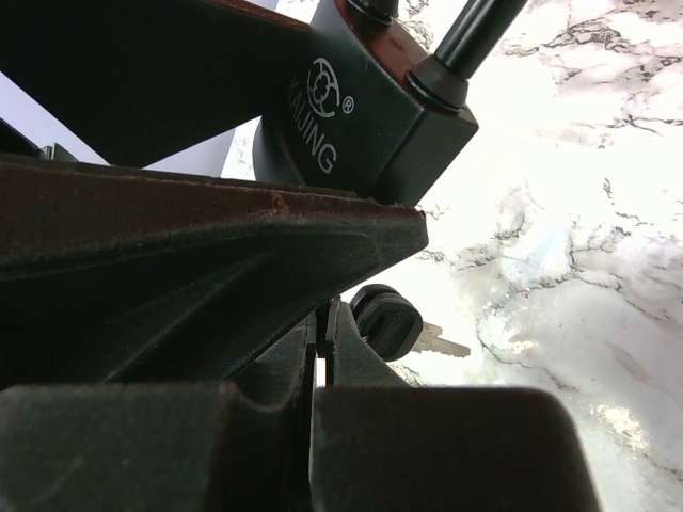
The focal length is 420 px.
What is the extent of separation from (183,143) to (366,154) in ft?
0.221

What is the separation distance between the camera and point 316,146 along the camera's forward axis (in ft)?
0.303

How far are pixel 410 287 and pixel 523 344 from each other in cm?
8.5

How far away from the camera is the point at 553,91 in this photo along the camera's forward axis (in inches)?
8.38

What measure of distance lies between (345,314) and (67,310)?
80 mm

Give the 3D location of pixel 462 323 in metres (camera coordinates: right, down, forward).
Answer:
(0.066, 0.037, 0.234)

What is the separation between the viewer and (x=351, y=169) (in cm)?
8.5

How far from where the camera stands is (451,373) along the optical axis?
0.235m

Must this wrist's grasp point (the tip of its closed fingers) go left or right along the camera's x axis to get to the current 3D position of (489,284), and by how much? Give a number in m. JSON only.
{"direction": "right", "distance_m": 0.084}

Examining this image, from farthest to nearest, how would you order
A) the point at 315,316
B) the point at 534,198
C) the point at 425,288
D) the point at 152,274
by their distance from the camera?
the point at 425,288 > the point at 534,198 > the point at 315,316 > the point at 152,274

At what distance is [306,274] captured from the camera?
0.082 meters

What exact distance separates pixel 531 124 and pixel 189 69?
182mm

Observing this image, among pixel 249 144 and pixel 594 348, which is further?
pixel 249 144

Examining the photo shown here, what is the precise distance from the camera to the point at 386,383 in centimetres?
8.0

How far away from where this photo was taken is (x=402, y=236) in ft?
0.276

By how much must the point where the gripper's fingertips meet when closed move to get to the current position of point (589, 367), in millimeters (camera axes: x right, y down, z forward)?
(111, 27, 29)

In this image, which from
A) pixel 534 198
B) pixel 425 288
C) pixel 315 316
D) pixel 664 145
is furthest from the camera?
pixel 425 288

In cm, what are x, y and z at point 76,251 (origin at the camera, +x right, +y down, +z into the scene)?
(-3.1, -0.1, 4.8)

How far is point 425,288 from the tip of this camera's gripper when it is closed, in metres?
0.126

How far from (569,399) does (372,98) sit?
0.167m

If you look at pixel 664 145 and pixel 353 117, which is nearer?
pixel 353 117

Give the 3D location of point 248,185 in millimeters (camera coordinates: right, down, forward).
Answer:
(-15, -12, 66)

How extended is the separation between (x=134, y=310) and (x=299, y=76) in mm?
65

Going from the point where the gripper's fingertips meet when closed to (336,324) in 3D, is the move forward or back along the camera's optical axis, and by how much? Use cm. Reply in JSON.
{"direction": "back", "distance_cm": 3.0}

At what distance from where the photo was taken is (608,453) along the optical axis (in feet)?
0.546

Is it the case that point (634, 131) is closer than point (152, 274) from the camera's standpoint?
No

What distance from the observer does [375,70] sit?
0.254 feet
